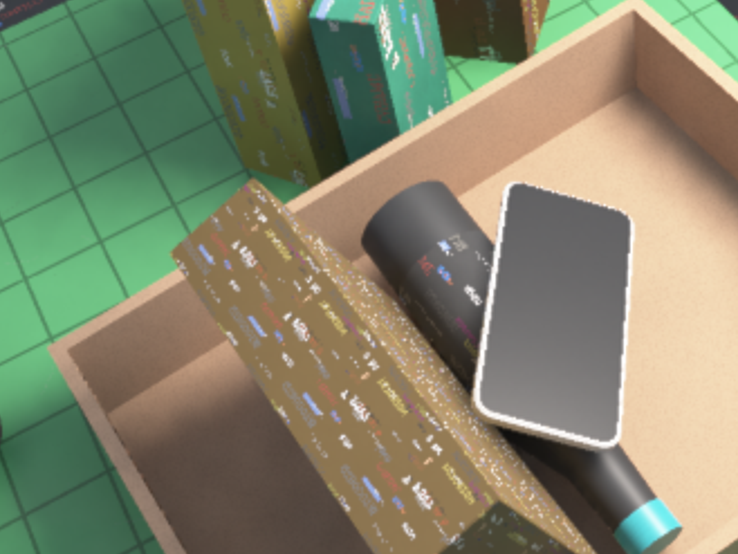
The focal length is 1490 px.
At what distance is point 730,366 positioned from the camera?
2.679 feet

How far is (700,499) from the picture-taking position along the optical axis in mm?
778

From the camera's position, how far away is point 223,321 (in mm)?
693

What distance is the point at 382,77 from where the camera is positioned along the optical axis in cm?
81.7

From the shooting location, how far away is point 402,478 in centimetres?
62.5

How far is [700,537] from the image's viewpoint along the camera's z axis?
767 mm

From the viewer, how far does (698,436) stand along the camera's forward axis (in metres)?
0.797

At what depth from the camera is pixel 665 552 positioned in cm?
76.6
